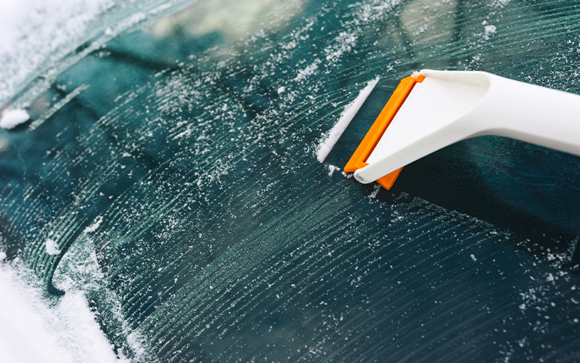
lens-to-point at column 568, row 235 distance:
29.6cm
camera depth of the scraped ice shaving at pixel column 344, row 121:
36.5cm
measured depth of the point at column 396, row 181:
33.2cm
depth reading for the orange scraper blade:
32.7cm
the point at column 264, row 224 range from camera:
34.0cm
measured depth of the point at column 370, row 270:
31.1cm
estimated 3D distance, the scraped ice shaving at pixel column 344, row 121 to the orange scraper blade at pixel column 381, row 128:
4.8cm
